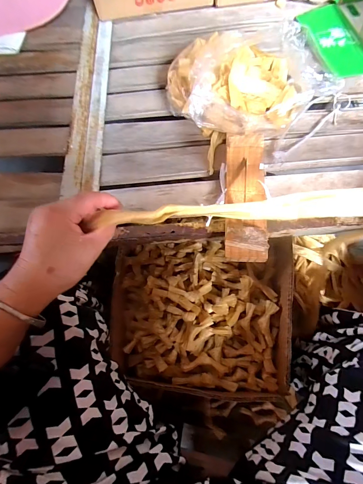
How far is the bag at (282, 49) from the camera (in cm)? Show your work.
Endpoints: (170, 108), (343, 80)
True size ≈ 29.8 cm
Size in pixels = √((343 - 170)² + (108 - 80)²) = 175 px
Focal length ≈ 280 px
Distance = focal length × true size / size in pixels = 280 × 29.8 / 175 = 47.7 cm
